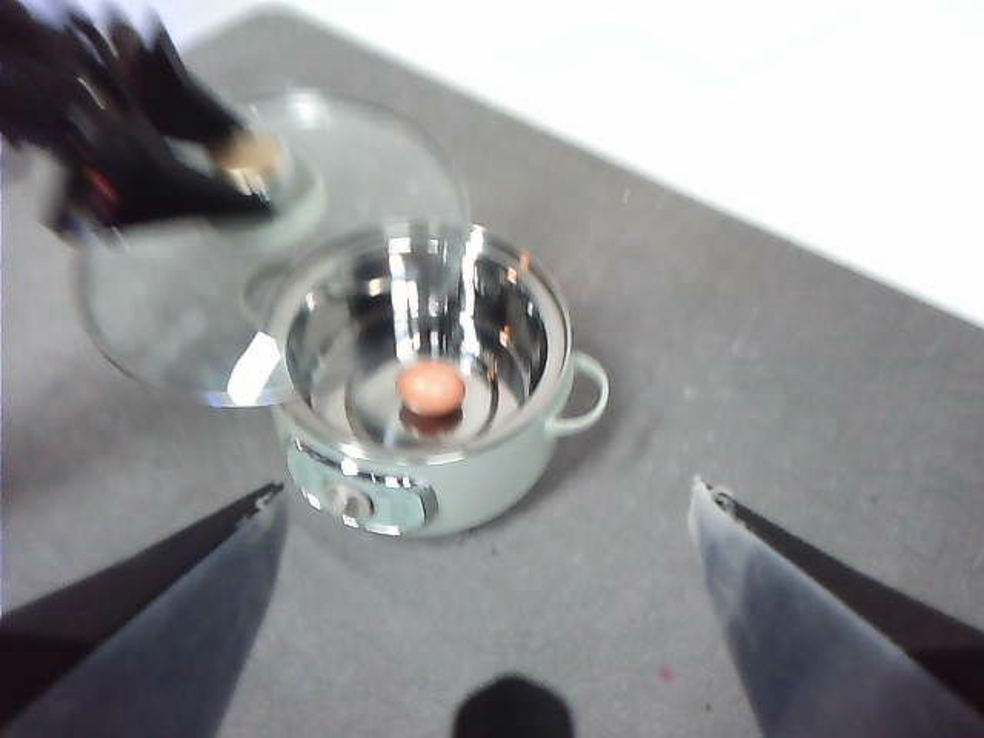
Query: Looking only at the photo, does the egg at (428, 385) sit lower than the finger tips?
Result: No.
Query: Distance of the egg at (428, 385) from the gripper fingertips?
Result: Approximately 0.429 m.
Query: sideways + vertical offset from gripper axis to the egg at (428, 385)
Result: 0.060 m to the left, 0.143 m down.
